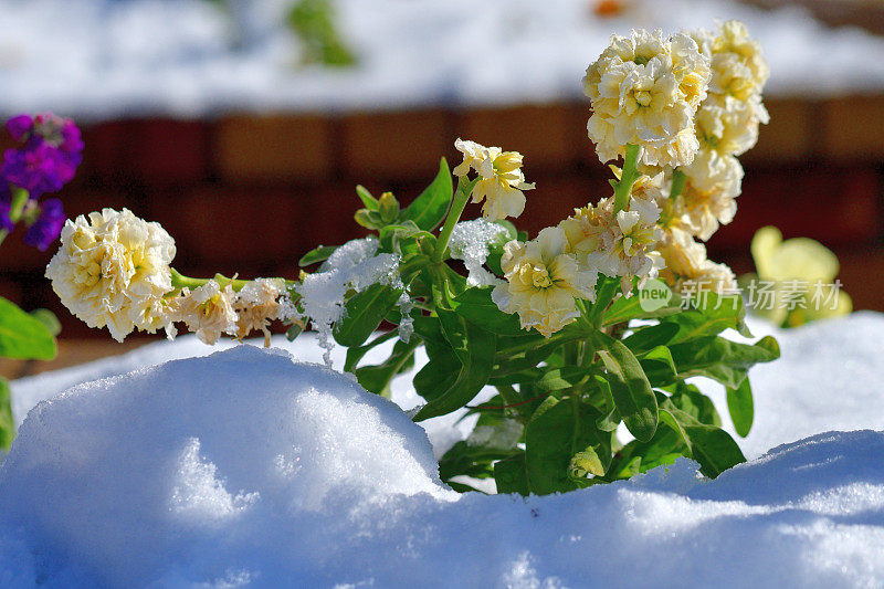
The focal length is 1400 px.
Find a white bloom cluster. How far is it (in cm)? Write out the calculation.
Location: (724, 127)
Opposite edges: (704, 240), (742, 23)
Size in pixels = sqrt((742 - 704)**2 + (240 - 23)**2) = 220 px
True size ~ 10.3 cm
Depth = focal length * true size / size in pixels = 1400 * 10.3 / 220 = 65.5 cm
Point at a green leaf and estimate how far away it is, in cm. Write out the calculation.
Location: (629, 387)
Opposite edges: (600, 332), (650, 438)
Size in pixels = sqrt((650 - 600)**2 + (438 - 332)**2) = 117 px
True size ~ 4.9 cm
Depth = focal length * true size / size in pixels = 1400 * 4.9 / 117 = 58.6 cm
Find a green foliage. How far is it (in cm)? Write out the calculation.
Location: (547, 371)
Opposite edges: (302, 262), (743, 434)
Size in pixels = sqrt((743 - 302)**2 + (434 - 262)**2) = 473 px
True size ~ 21.2 cm
Depth = focal length * true size / size in pixels = 1400 * 21.2 / 473 = 62.7 cm
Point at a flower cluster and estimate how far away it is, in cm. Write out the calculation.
Location: (148, 284)
Opposite edges: (55, 255), (285, 317)
Size in pixels = sqrt((285 - 55)**2 + (317 - 255)**2) = 238 px
True size ~ 10.0 cm
Depth = focal length * true size / size in pixels = 1400 * 10.0 / 238 = 58.8 cm
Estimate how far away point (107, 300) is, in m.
0.582
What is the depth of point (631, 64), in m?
0.556
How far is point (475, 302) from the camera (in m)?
0.599
